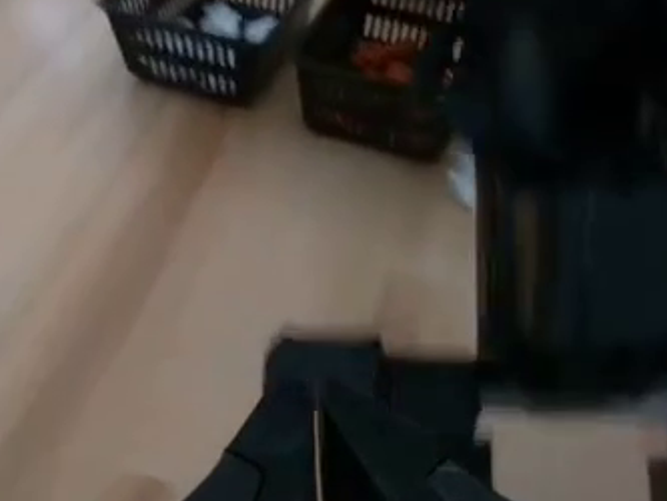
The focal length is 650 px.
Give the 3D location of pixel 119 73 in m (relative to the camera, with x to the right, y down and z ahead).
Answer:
(-0.146, -0.120, 0.439)

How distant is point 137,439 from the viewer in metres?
0.252

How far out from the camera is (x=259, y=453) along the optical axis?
0.240 feet

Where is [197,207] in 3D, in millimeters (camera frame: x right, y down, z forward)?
(-75, -23, 354)

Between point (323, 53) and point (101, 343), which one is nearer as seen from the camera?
point (101, 343)

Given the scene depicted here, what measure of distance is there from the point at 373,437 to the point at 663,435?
25.9 cm

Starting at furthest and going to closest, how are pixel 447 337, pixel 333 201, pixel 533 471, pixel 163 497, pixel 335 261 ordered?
pixel 333 201 → pixel 335 261 → pixel 447 337 → pixel 533 471 → pixel 163 497

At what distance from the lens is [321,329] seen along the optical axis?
1.006 ft

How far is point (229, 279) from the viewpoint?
0.320 metres

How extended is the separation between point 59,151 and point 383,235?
0.637ft

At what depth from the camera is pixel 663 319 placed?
136 mm

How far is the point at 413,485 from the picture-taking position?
0.225ft

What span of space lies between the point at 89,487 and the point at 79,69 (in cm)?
30.4

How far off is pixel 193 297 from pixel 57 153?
0.450 feet

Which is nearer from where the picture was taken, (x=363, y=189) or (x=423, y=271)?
(x=423, y=271)

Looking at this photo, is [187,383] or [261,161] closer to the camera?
[187,383]

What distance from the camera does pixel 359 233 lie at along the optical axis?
0.358 meters

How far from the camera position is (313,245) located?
346 mm

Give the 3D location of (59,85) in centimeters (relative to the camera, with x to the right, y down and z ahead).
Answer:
(-18.1, -10.8, 42.0)

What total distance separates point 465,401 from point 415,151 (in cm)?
24.6

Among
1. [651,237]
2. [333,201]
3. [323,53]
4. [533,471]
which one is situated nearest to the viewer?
[651,237]

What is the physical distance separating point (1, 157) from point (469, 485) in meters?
0.366

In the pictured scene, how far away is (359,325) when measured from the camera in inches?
12.25
